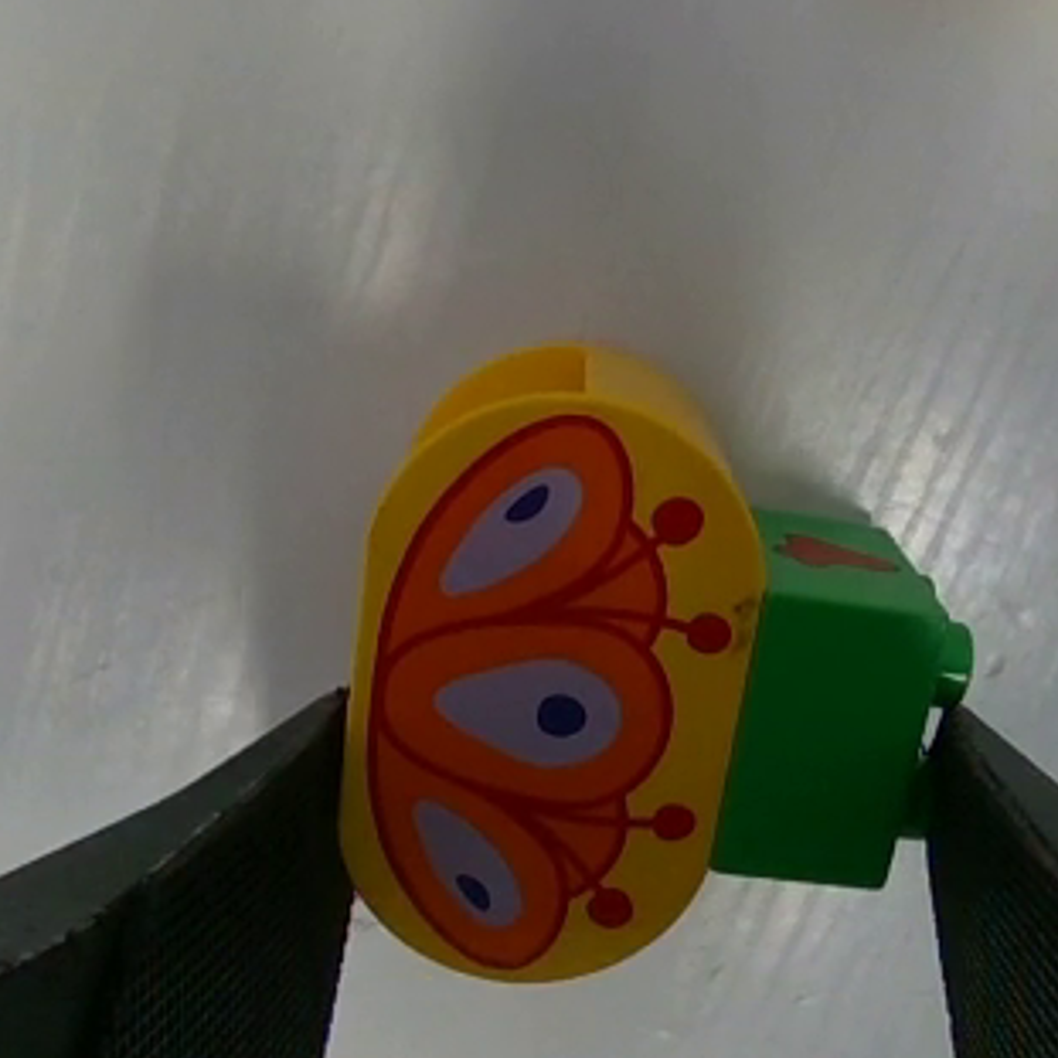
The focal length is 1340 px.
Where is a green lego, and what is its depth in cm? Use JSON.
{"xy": [858, 658], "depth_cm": 13.2}
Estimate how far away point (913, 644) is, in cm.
13.2
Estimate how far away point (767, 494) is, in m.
0.161
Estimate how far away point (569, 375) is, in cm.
13.5
